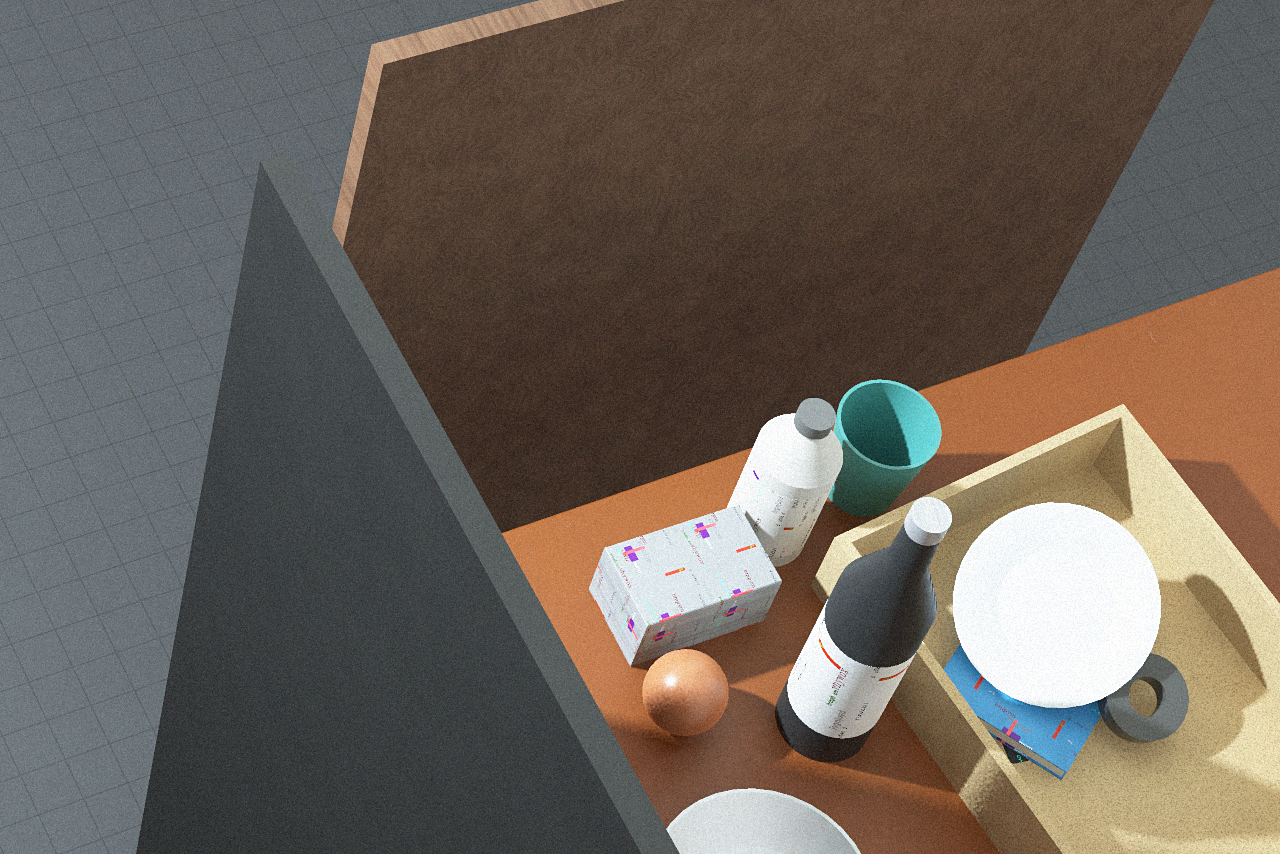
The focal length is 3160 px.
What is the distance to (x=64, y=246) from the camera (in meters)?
3.33

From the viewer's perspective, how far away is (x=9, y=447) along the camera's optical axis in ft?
10.42

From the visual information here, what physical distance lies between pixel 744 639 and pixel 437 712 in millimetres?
592

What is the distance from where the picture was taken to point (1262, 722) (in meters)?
2.54

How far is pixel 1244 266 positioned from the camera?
366.0 cm

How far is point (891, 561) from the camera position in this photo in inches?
88.78

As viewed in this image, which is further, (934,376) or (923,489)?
(934,376)

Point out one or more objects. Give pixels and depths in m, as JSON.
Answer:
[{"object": "ball", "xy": [685, 692], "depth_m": 2.376}, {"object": "plate", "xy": [1056, 605], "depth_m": 2.506}]

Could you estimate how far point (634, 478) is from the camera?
3.10m

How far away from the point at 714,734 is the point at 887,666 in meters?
0.18

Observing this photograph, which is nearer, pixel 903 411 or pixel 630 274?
pixel 903 411

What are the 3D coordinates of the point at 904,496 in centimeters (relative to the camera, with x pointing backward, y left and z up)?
(-259.6, -21.7, -5.7)

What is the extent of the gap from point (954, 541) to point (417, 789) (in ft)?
2.33

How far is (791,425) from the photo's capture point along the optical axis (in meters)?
2.43

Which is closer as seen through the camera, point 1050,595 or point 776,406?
point 1050,595

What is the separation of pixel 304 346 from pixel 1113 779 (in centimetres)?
85.3

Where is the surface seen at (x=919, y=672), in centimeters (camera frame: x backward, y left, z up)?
(-243.2, -21.5, -18.9)

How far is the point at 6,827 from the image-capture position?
294.6cm
